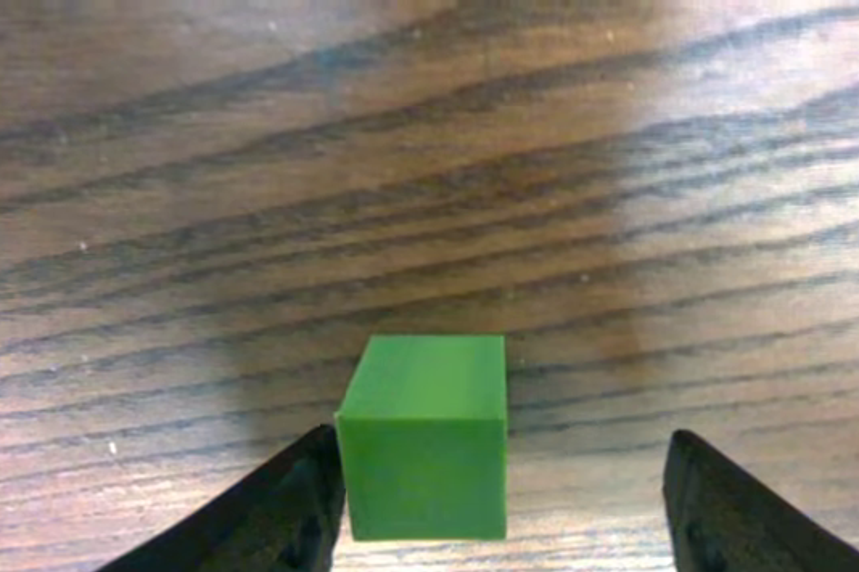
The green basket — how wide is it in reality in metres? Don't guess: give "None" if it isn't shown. None
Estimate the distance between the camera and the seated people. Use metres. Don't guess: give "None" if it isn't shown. None
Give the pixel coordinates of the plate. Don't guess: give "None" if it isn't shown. None
